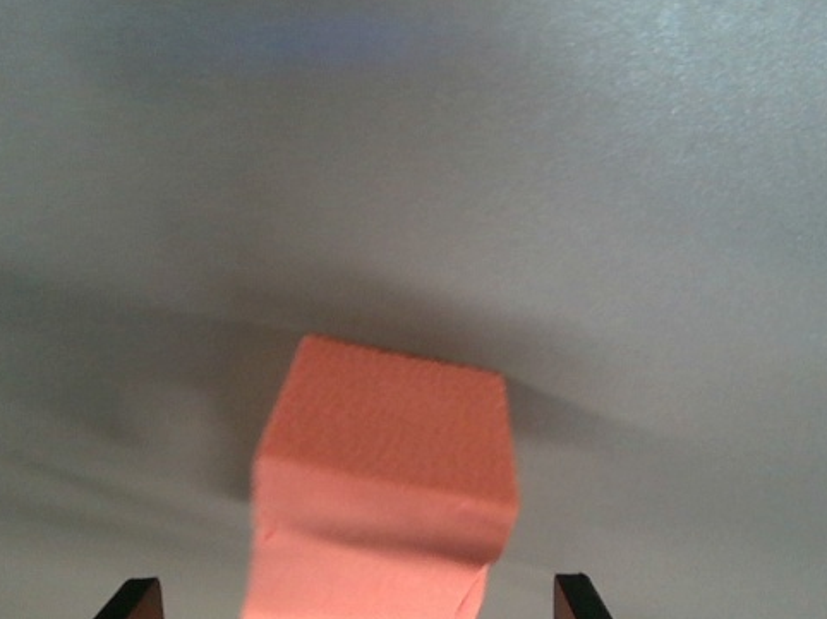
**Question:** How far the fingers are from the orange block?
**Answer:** Around 3.0 cm

